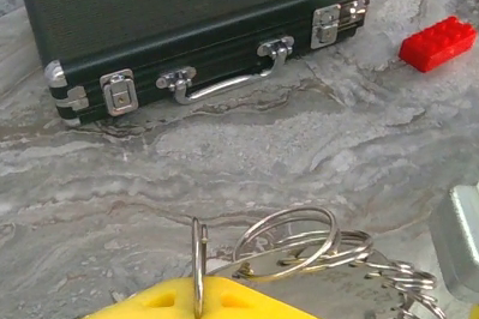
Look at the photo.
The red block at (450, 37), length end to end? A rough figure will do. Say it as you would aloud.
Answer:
sixty-eight millimetres
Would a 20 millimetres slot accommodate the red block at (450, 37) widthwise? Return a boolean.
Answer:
false
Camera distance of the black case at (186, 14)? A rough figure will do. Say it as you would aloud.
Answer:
four hundred millimetres
